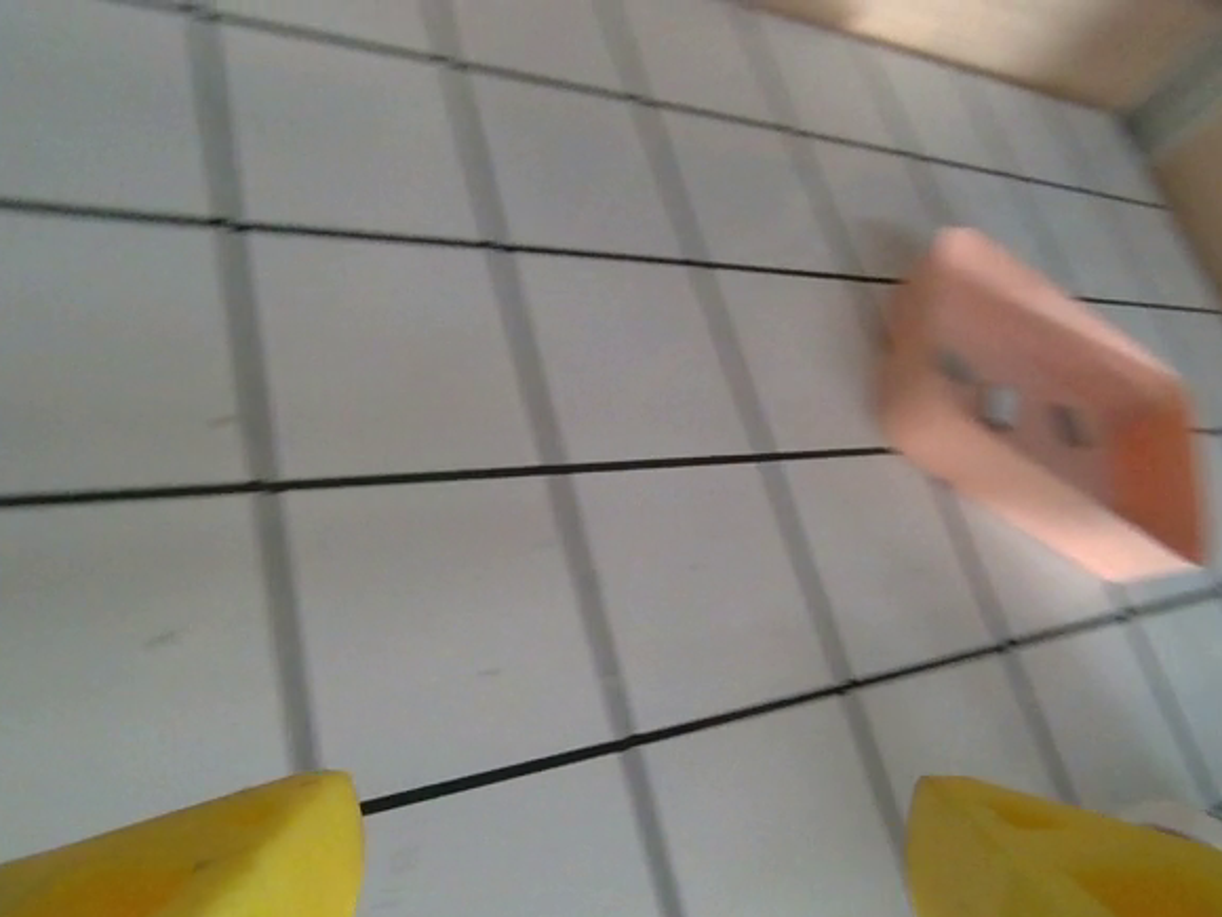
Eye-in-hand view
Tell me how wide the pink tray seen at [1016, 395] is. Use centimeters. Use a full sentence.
The breadth of the pink tray seen at [1016, 395] is about 19.1 cm.
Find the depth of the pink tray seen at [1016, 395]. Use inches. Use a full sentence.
The estimated depth of the pink tray seen at [1016, 395] from the camera is 18.0 in.
